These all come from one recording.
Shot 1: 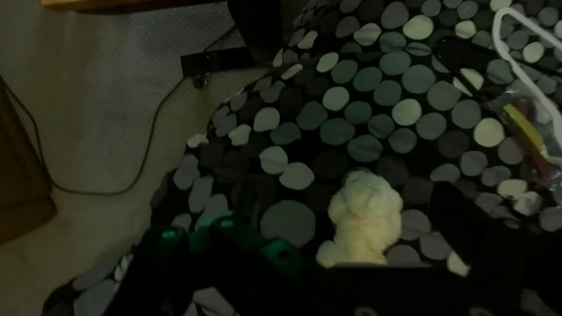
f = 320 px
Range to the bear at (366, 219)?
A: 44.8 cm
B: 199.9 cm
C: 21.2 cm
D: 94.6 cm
A
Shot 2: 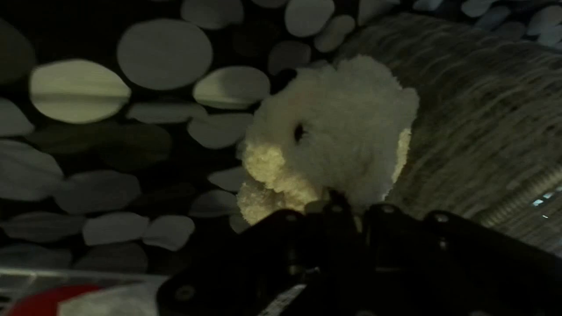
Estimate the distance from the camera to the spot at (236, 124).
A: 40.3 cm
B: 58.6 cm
A
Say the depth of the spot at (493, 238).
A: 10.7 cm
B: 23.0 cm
A
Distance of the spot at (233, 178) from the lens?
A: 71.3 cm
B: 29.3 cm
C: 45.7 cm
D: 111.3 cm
C
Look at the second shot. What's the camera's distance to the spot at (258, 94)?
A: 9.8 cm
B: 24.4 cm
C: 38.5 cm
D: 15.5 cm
C
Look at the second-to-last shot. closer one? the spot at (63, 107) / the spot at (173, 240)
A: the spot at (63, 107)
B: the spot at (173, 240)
B
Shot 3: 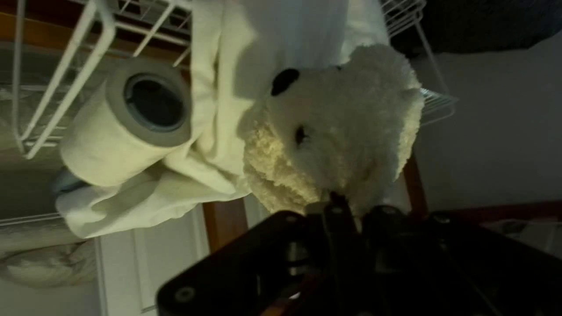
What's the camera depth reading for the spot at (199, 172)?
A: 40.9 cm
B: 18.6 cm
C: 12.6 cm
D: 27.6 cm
D
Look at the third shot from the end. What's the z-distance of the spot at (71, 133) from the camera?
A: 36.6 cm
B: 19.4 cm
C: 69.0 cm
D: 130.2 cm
D
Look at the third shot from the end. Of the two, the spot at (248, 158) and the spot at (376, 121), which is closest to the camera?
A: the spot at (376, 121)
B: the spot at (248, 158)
A
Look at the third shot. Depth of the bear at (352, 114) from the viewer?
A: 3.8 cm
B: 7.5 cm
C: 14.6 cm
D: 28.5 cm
C
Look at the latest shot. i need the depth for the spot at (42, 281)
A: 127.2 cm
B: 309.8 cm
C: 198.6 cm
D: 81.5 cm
A
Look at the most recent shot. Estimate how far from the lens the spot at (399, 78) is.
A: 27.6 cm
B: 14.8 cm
B
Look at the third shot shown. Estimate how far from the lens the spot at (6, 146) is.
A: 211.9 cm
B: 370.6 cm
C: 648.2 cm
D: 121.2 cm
D
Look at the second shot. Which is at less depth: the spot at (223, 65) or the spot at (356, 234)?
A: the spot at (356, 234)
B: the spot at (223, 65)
A
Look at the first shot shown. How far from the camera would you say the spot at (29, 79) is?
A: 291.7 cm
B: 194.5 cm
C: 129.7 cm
C
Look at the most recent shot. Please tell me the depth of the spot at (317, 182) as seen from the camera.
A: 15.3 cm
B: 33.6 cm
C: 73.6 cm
A
